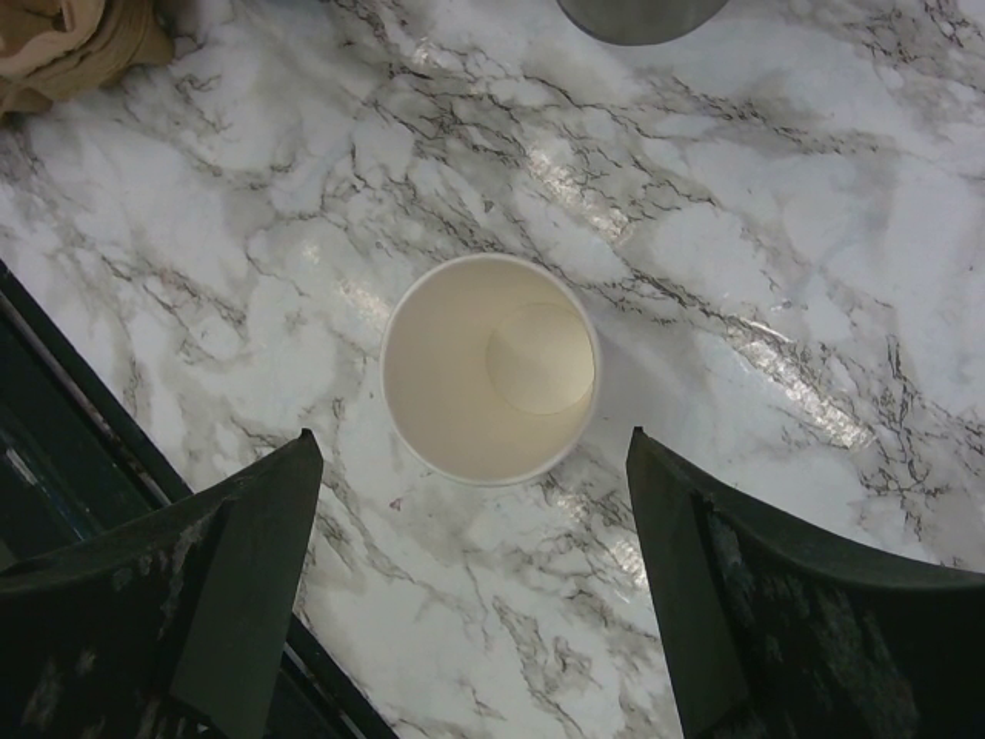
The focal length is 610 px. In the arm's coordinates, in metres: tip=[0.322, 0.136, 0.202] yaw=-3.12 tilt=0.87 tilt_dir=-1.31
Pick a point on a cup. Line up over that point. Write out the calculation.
Cup: at (490, 357)
Where the gripper would land: (578, 398)
Error right in the picture ≈ -0.051 m
Error up in the picture ≈ 0.022 m
Picture right, in the arm's axes = (cos(yaw), sin(yaw)) = (cos(-3.12), sin(-3.12)) = (-1.000, -0.022)
Picture up, in the arm's axes = (-sin(yaw), cos(yaw)) = (0.022, -1.000)
Move = error right × picture right + error up × picture up = -0.051 × (-1.000, -0.022) + 0.022 × (0.022, -1.000) = (0.051, -0.021) m
Target = tip + move = (0.322, 0.136) + (0.051, -0.021) = (0.373, 0.115) m
Distance to move = √(0.051² + (-0.021)²) = 0.055 m
Lined up before moving (within 0.02 m)? 0.055 ≥ 0.02, so no
